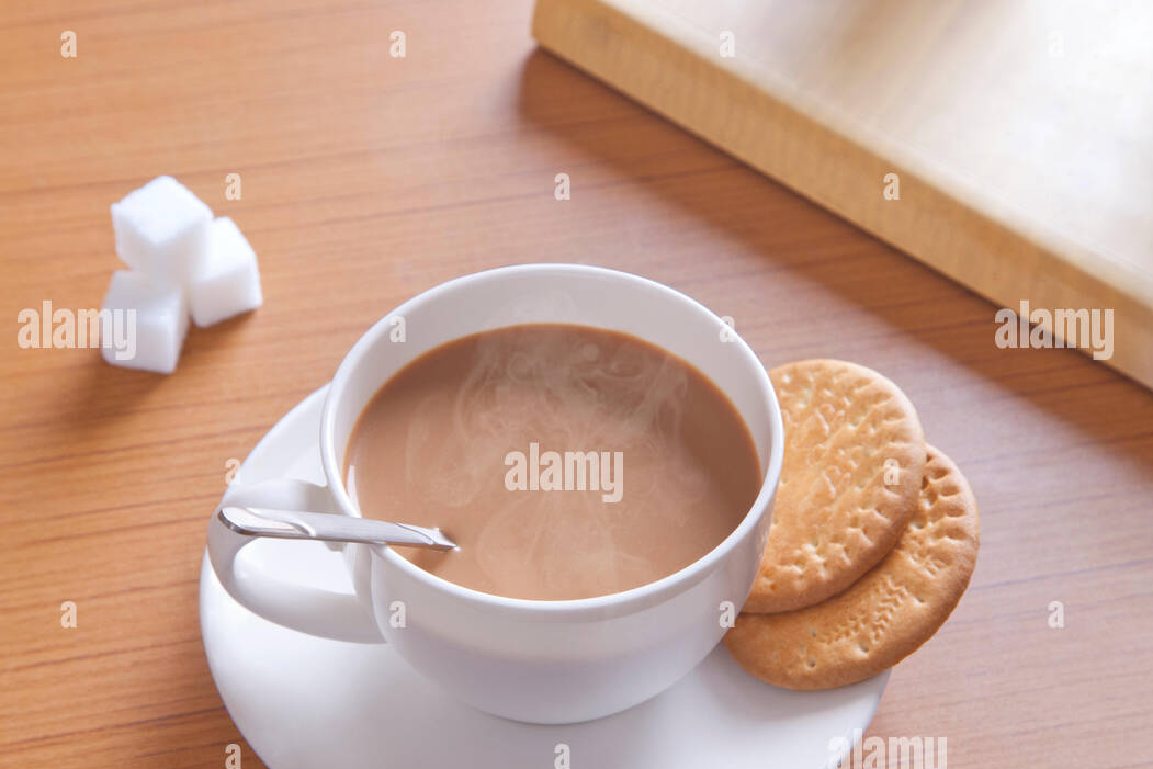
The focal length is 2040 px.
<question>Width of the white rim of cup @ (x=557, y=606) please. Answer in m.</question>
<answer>0.089m</answer>
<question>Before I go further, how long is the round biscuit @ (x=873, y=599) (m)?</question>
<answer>0.056m</answer>
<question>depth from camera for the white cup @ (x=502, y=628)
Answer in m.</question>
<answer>0.388m</answer>
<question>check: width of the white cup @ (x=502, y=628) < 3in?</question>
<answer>No</answer>
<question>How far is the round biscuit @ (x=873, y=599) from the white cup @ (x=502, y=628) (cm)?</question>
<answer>8.7cm</answer>
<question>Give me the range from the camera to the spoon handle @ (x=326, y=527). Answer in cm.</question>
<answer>39.5cm</answer>
